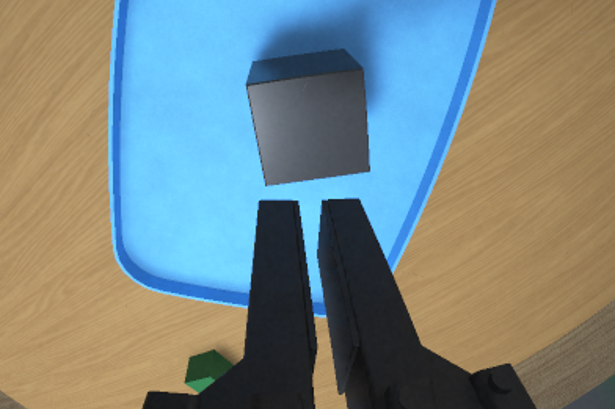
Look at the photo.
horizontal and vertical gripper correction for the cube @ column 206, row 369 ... 6 cm to the left, 24 cm down.
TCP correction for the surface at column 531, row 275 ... 22 cm to the right, 15 cm down.
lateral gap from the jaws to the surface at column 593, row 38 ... 21 cm to the right.
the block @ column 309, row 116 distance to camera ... 15 cm.
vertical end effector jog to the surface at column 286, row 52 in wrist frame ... 2 cm up.
